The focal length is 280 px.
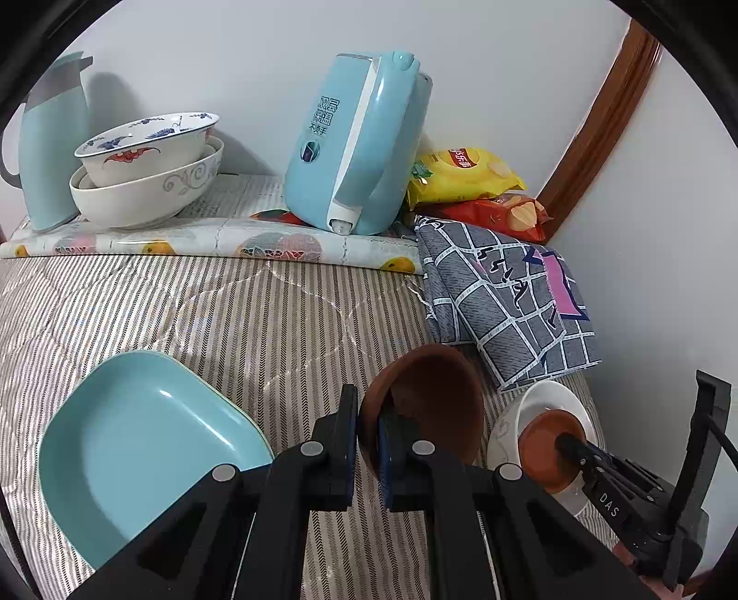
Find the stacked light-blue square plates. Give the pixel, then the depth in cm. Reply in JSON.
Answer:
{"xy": [139, 443], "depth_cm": 12.3}

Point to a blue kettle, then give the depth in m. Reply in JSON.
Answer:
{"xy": [360, 143], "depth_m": 0.182}

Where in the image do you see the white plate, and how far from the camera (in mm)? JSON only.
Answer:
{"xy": [549, 397], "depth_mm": 206}

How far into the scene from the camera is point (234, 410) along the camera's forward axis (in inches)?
5.64

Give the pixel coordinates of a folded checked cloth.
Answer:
(503, 300)

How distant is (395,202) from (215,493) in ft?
1.03

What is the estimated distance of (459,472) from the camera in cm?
6.4

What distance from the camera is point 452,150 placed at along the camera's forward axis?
35.1 centimetres

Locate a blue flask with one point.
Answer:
(51, 139)

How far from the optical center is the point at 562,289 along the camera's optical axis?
31.6 cm

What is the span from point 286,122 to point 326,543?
1.517ft

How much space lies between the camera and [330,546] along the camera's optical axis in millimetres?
140

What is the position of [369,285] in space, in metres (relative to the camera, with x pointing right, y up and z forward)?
(0.005, 0.035, 0.284)

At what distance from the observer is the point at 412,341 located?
0.26 metres

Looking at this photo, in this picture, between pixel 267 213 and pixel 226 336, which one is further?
pixel 267 213

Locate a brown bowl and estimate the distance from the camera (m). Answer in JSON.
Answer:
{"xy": [434, 402], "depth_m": 0.133}

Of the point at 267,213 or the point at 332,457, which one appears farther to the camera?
the point at 267,213

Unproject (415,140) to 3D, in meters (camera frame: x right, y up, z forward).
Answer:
(0.056, 0.196, 0.260)

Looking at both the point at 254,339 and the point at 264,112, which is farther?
the point at 264,112

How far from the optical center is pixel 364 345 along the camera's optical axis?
0.24 meters

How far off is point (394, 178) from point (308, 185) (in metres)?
0.09

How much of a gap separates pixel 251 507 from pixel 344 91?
298 millimetres

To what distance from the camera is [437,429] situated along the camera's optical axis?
0.423ft
